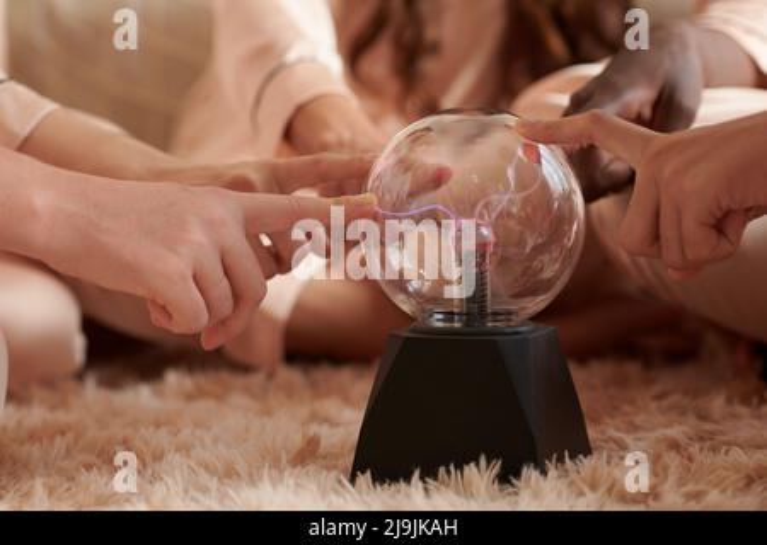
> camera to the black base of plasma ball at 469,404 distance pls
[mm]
Estimated at 885 millimeters.
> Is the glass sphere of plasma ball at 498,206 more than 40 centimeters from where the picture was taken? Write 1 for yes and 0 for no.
1
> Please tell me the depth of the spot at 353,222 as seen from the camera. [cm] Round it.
Approximately 96 centimeters.
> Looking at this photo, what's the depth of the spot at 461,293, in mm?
923 millimeters.
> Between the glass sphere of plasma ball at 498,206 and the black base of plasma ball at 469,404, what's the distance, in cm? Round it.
About 12 centimeters apart.
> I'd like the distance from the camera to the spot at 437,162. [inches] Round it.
About 37 inches.
